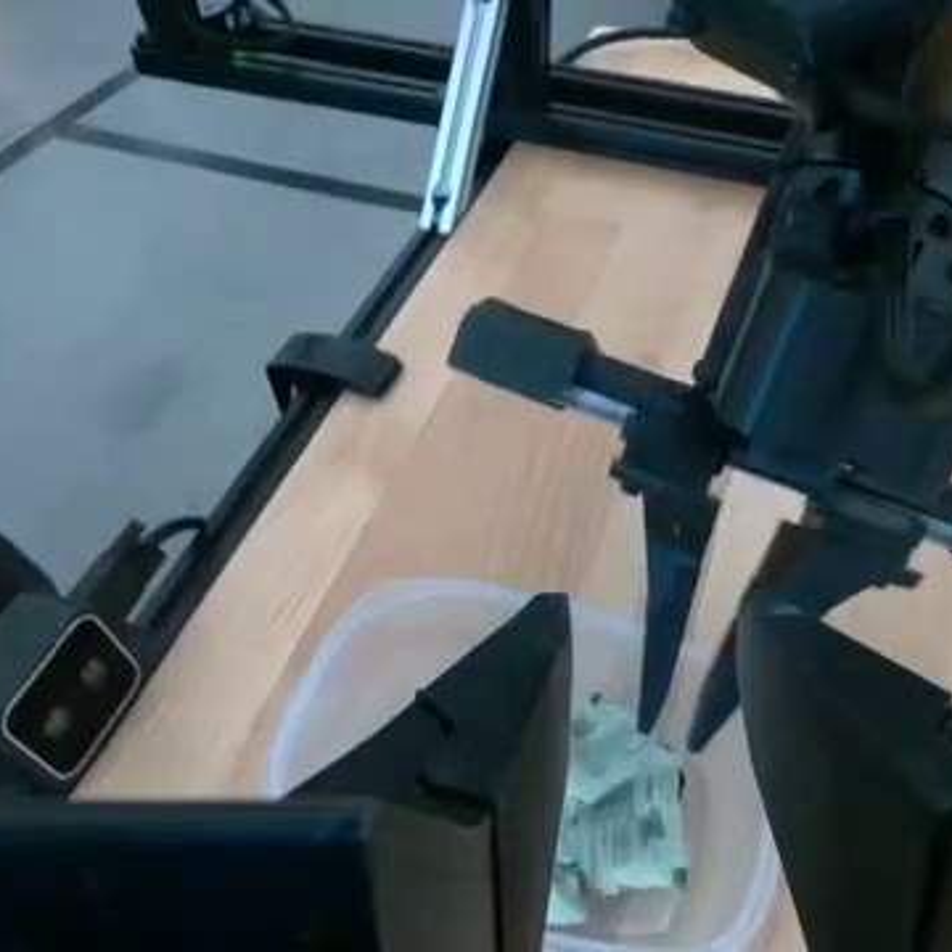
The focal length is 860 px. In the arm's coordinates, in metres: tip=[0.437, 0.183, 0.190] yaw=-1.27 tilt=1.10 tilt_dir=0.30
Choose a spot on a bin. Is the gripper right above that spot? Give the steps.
Bin: pixel (353, 694)
Spot straight below the gripper: below the picture
Error right in the picture: about -0.087 m
Error up in the picture: about 0.087 m
Picture right, in the arm's axes = (cos(yaw), sin(yaw)) = (cos(-1.27), sin(-1.27)) = (0.296, -0.955)
Picture up, in the arm's axes = (-sin(yaw), cos(yaw)) = (0.955, 0.296)
Move = error right * picture right + error up * picture up = -0.087 * (0.296, -0.955) + 0.087 * (0.955, 0.296) = (0.057, 0.109) m
Goal = tip + move = (0.437, 0.183) + (0.057, 0.109) = (0.494, 0.292) m
Length of the move = sqrt(0.057^2 + 0.109^2) = 0.123 m
Lined up (within 0.02 m)? 0.123 >= 0.02, so no
